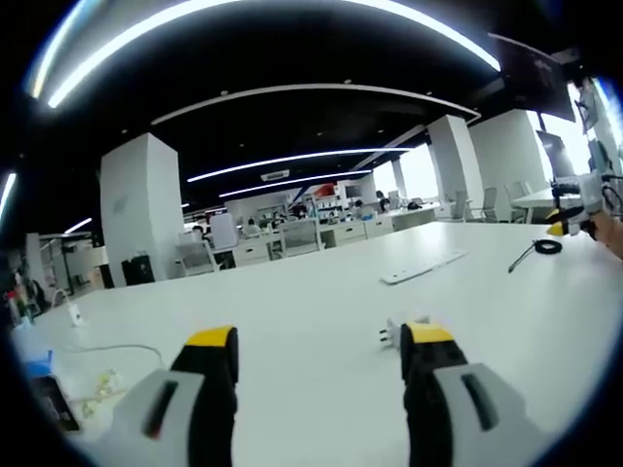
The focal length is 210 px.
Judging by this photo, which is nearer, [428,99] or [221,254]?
[221,254]

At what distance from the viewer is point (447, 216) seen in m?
2.73

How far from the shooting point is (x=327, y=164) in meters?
5.00

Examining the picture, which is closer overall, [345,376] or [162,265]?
[345,376]

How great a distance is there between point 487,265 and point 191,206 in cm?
552.1

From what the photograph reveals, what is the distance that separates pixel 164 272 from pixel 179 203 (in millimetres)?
1346

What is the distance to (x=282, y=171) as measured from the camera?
478.6cm

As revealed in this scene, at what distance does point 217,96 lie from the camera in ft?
6.60

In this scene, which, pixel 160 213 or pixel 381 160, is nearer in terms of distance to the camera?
pixel 160 213

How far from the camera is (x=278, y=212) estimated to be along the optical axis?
15.748ft

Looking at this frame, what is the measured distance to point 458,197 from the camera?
2414mm

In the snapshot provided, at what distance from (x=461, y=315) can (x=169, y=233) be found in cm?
321.0

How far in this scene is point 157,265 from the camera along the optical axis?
2.02 m

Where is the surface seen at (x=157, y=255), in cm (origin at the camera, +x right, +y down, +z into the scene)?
(-198.6, 28.7, 201.8)

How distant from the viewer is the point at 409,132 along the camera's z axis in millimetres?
4402

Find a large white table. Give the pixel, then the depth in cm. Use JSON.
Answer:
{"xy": [311, 292], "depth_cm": 48.2}

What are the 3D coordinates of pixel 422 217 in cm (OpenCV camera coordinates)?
(167.2, -23.5, 285.4)

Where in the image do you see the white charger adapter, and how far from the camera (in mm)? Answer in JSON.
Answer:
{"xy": [391, 333], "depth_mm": 221}

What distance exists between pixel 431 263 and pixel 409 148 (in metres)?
5.58
